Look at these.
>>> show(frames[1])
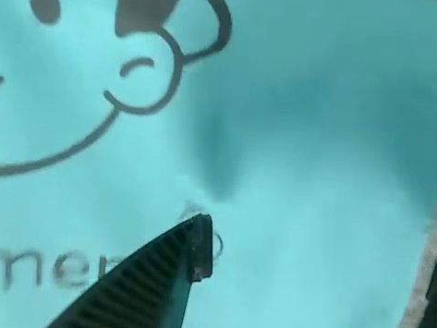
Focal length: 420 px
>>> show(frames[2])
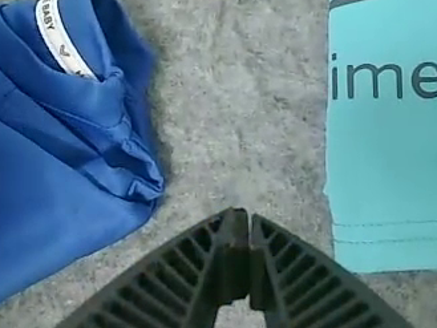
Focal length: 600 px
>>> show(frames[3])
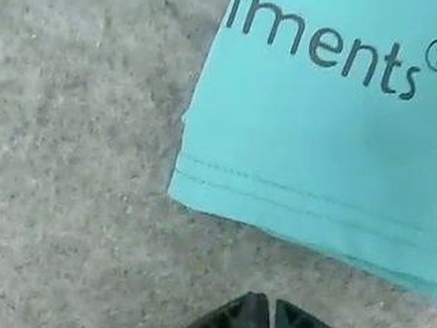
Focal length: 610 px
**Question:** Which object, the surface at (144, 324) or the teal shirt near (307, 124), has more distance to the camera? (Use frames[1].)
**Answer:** teal shirt near (307, 124)

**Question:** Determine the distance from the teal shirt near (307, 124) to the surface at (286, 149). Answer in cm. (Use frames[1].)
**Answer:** 1.1

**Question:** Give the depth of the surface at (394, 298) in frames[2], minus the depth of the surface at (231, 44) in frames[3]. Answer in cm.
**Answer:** 4.2

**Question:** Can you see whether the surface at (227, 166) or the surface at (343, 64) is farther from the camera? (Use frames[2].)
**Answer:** surface at (227, 166)

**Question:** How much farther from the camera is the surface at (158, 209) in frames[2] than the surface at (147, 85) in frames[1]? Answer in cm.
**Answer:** 13.2

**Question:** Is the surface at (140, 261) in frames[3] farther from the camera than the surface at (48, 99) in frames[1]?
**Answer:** yep

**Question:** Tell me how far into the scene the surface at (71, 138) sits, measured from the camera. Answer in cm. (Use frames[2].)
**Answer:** 26.5

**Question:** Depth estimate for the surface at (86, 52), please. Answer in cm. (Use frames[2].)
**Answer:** 25.8

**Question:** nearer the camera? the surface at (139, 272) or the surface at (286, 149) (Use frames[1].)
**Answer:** surface at (139, 272)

